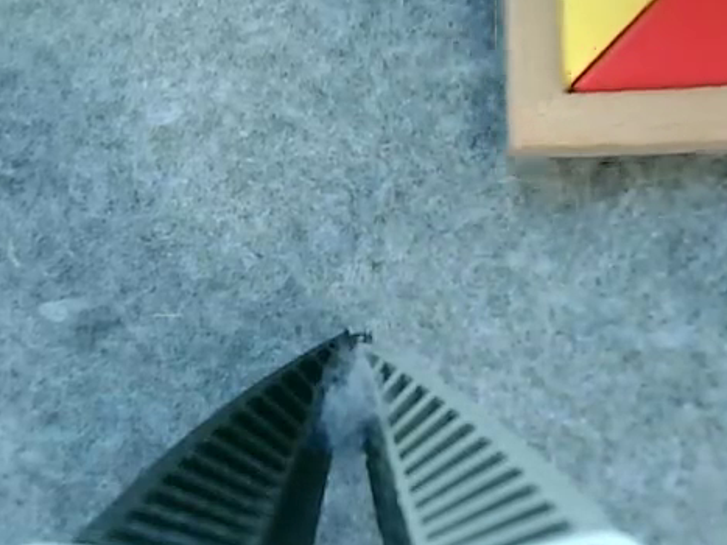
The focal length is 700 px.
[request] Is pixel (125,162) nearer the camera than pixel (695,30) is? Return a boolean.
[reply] False
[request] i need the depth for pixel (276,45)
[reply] 14.6 centimetres
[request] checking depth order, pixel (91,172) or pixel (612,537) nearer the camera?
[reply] Pixel (612,537)
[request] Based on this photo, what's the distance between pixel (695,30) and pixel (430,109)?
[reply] 4.9 centimetres
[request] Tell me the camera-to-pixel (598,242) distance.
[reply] 13.1 centimetres
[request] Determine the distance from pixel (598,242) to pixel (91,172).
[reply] 10.7 centimetres
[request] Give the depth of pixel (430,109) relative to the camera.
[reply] 13.9 centimetres
